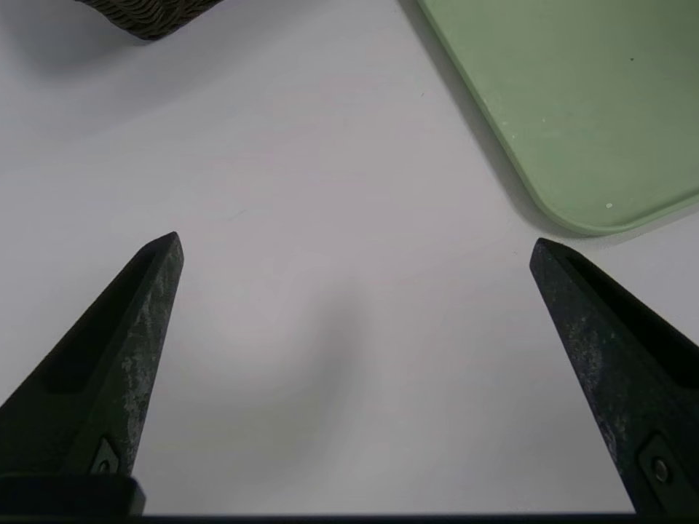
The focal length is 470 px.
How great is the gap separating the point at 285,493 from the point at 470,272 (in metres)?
0.142

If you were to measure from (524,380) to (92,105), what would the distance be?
30.6 cm

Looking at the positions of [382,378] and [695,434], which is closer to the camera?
[695,434]

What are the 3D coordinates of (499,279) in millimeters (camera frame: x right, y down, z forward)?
(75, 9, 241)

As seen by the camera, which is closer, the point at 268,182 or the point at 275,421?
the point at 275,421

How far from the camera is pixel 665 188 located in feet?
0.798

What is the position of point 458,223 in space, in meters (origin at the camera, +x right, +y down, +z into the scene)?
(0.057, -0.020, 0.251)

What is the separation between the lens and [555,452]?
0.713 feet

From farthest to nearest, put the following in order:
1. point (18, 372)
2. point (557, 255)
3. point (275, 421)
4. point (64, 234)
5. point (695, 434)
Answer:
point (64, 234) > point (18, 372) > point (275, 421) > point (557, 255) > point (695, 434)

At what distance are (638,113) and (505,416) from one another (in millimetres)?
173

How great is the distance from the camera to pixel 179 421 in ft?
0.776

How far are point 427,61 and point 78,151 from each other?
0.225 meters

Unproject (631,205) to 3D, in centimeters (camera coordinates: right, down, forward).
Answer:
(14.0, -2.8, 24.2)

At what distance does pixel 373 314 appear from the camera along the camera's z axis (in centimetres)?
24.2

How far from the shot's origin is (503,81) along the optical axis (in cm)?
26.8

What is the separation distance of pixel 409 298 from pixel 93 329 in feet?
0.582

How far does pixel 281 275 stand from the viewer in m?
0.253

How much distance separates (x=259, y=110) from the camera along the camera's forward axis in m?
0.283

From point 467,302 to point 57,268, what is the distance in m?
0.235

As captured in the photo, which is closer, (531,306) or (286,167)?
(531,306)

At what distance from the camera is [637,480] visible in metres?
0.087

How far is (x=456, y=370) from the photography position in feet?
0.758

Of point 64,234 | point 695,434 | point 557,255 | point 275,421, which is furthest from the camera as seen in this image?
point 64,234
